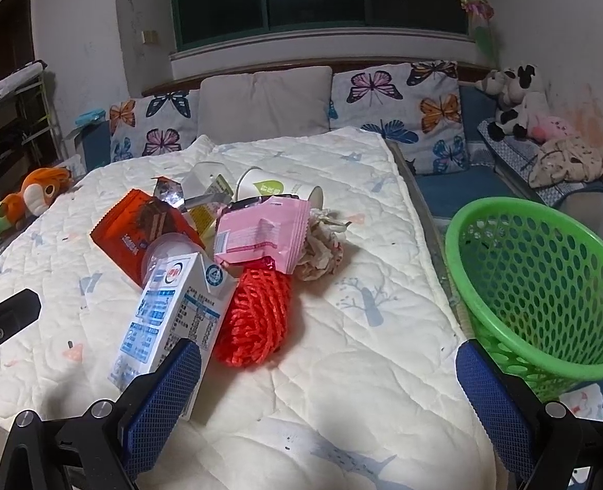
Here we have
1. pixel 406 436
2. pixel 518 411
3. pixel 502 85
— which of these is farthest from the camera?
pixel 502 85

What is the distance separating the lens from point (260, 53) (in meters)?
1.803

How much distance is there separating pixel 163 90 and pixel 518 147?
1.806m

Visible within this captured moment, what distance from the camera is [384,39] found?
1.669m

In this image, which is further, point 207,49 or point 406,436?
point 207,49

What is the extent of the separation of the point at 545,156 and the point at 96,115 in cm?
215.5

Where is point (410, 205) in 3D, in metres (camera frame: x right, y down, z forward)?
(0.143, -0.053, 0.401)

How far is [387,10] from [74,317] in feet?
7.456

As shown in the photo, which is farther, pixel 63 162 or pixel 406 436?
pixel 63 162

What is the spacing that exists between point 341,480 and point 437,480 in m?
0.059

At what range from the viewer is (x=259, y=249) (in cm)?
25.5

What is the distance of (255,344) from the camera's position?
21.4cm

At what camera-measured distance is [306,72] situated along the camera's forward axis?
3.818 ft

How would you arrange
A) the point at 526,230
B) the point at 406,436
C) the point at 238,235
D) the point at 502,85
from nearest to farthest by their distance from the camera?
1. the point at 406,436
2. the point at 238,235
3. the point at 526,230
4. the point at 502,85

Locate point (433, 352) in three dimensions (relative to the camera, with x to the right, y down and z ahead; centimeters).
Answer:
(9.9, 8.2, 21.5)

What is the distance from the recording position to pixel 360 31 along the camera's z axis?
166.7cm

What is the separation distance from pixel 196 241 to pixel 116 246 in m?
0.090

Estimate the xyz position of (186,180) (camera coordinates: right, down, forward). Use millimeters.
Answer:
(-131, -73, 340)

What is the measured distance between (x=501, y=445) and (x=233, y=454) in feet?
0.554

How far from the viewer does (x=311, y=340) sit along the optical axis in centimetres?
24.2

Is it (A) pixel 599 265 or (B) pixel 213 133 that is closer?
(A) pixel 599 265

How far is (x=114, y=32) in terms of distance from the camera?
1237 millimetres

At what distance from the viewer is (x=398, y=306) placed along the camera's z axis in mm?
259
